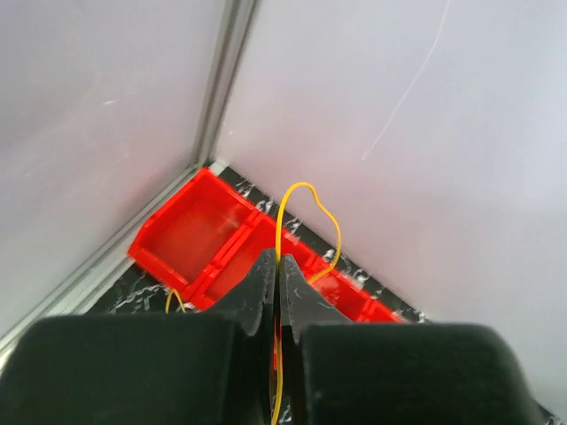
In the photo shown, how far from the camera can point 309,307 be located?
8.6 cm

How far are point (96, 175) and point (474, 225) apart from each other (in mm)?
500

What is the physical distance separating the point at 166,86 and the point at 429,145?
331 mm

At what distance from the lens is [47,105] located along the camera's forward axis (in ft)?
0.914

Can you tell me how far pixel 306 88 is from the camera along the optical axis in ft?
1.534

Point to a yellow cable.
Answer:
(303, 184)

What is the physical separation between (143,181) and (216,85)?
188mm

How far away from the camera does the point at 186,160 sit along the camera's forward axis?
663 mm

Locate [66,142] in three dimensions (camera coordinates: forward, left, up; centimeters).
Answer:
(32.6, 20.9, 7.0)

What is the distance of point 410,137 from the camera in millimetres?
434

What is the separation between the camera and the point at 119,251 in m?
0.548

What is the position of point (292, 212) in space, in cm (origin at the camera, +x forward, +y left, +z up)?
(69.2, -1.6, 0.7)

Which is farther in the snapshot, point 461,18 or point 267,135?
point 267,135

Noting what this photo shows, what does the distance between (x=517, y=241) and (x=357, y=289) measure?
0.245m

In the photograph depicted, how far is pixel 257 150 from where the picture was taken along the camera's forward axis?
614 millimetres

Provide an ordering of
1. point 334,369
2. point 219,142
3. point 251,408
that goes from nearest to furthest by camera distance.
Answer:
point 334,369 → point 251,408 → point 219,142

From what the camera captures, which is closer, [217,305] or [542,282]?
[217,305]

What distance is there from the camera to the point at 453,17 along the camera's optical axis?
32.4 centimetres
